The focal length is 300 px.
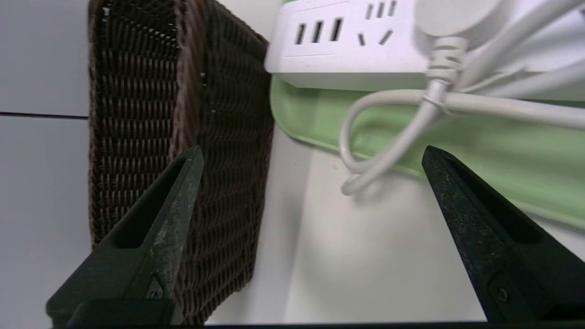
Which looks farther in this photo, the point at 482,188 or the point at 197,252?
the point at 197,252

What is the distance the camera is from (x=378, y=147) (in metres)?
0.182

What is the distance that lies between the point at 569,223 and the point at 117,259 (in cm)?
16.1

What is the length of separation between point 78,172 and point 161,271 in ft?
0.961

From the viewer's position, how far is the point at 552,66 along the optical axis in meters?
0.095

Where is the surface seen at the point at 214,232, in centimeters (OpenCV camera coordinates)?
(-5.6, 5.2, 21.7)

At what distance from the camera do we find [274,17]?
24.4cm

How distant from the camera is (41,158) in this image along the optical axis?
0.918ft

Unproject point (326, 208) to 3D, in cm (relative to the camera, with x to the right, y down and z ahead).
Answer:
(2.7, 3.4, 21.8)

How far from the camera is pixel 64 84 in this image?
0.276 metres

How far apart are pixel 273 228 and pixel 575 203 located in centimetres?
19.9

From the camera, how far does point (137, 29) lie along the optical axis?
282mm

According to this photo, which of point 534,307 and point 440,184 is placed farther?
point 440,184

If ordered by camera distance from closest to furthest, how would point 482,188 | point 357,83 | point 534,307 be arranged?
point 534,307 < point 482,188 < point 357,83

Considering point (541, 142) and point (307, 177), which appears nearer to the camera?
point (541, 142)

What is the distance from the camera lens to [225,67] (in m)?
0.182

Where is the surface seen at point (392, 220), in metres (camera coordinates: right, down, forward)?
(0.063, 0.036, 0.182)

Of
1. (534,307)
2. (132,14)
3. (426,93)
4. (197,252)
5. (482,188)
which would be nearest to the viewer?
(534,307)

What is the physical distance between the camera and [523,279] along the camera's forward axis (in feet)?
0.222

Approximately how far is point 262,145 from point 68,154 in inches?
8.08

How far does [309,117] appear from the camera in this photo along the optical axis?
21.9 centimetres

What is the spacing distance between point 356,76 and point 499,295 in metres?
0.110
